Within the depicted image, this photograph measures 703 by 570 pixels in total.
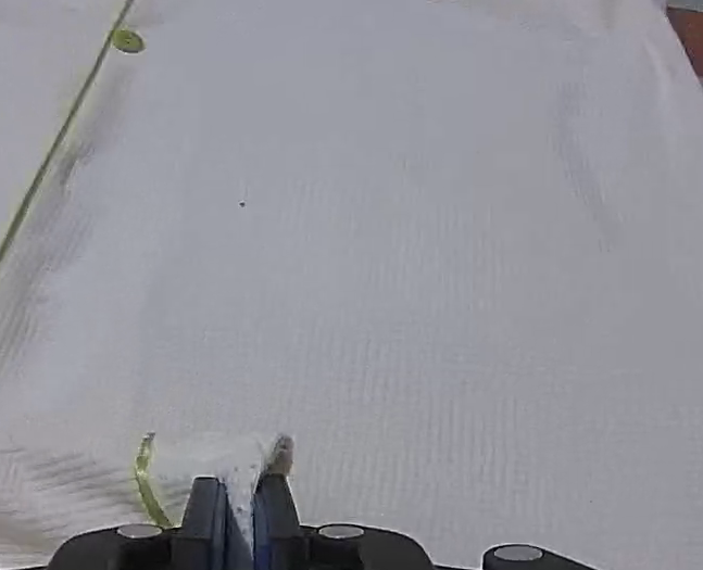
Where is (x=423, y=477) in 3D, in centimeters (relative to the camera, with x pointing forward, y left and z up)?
(20.2, -1.9, -4.8)

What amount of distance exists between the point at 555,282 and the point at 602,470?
0.210ft

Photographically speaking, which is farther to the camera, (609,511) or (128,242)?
(128,242)

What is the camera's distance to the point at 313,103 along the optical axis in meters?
0.313

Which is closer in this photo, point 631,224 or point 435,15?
point 631,224

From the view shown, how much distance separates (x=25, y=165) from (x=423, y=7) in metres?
0.190

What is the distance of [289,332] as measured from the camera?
0.778 ft

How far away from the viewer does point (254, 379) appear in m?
0.226

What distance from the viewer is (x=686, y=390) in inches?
8.24

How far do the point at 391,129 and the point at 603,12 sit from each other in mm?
138

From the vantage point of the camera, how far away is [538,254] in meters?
0.249

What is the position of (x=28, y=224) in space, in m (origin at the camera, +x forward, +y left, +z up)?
(0.279, 0.117, 0.023)

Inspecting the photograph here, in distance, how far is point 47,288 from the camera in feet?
0.837

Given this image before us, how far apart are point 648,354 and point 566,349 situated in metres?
0.024

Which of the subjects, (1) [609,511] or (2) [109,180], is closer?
(1) [609,511]

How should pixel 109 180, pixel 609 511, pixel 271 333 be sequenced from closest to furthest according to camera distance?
pixel 609 511, pixel 271 333, pixel 109 180

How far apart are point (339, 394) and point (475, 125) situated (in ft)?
0.413

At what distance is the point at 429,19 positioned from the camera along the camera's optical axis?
0.350 metres

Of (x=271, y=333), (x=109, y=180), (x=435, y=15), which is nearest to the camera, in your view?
(x=271, y=333)

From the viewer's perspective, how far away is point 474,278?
0.803ft

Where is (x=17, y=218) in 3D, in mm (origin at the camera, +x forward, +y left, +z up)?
(283, 123, 26)

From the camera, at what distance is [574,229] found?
0.254m

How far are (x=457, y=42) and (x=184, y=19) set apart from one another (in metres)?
0.132
